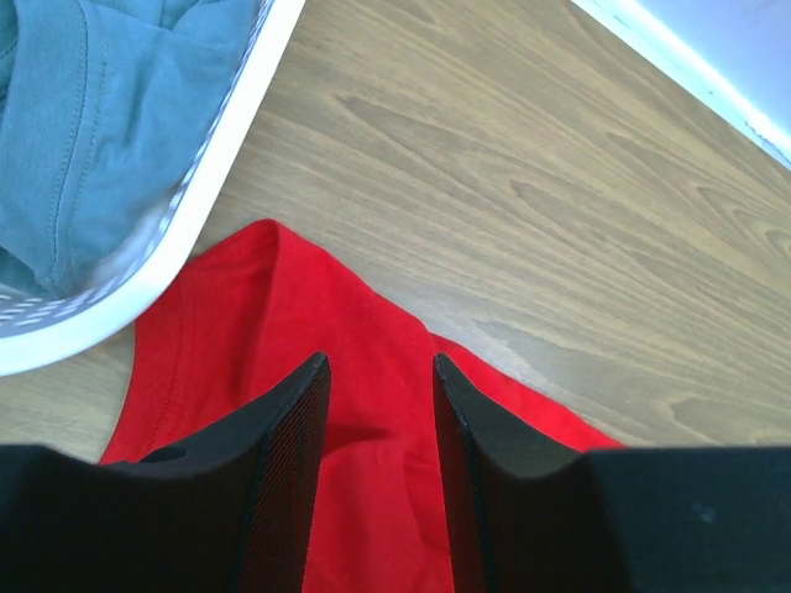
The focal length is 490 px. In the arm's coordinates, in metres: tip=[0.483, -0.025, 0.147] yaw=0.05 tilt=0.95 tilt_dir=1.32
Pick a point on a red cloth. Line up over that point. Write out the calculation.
Red cloth: pixel (265, 299)
Spot straight below the gripper: (300, 340)
Gap right in the picture ≈ -0.019 m
Gap up in the picture ≈ 0.022 m
Picture right, in the arm's axes = (cos(yaw), sin(yaw)) = (cos(0.05), sin(0.05)) = (0.999, 0.050)
Picture up, in the arm's axes = (-sin(yaw), cos(yaw)) = (-0.050, 0.999)
Move = gap right × picture right + gap up × picture up = -0.019 × (0.999, 0.050) + 0.022 × (-0.050, 0.999) = (-0.020, 0.021) m
Goal = tip + move = (0.483, -0.025) + (-0.020, 0.021) = (0.463, -0.004) m
Length of the move = √((-0.020)² + 0.021²) = 0.029 m
Lined up before moving (within 0.02 m)? 0.029 ≥ 0.02, so no
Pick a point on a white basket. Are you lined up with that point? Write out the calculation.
White basket: pixel (42, 330)
Spot straight below the gripper: (300, 340)
Gap right in the picture ≈ -0.098 m
Gap up in the picture ≈ 0.010 m
Picture right, in the arm's axes = (cos(yaw), sin(yaw)) = (cos(0.05), sin(0.05)) = (0.999, 0.050)
Picture up, in the arm's axes = (-sin(yaw), cos(yaw)) = (-0.050, 0.999)
Move = gap right × picture right + gap up × picture up = -0.098 × (0.999, 0.050) + 0.010 × (-0.050, 0.999) = (-0.098, 0.005) m
Goal = tip + move = (0.483, -0.025) + (-0.098, 0.005) = (0.385, -0.020) m
Length of the move = √((-0.098)² + 0.005²) = 0.098 m
Lined up (within 0.02 m)? 0.098 ≥ 0.02, so no
